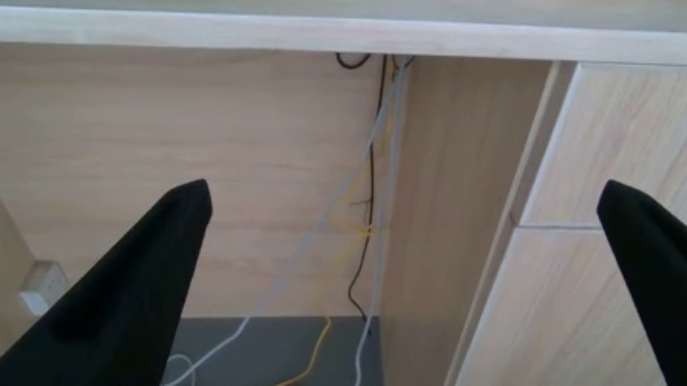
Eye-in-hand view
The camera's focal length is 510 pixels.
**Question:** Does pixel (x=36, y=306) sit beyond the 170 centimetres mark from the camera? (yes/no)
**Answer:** No

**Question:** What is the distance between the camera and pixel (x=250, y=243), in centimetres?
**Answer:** 108.2 centimetres

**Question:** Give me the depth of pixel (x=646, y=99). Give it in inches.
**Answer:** 12.0 inches

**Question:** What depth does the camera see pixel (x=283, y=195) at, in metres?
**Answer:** 0.995 metres

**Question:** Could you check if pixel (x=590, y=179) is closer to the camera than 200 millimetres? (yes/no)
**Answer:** No

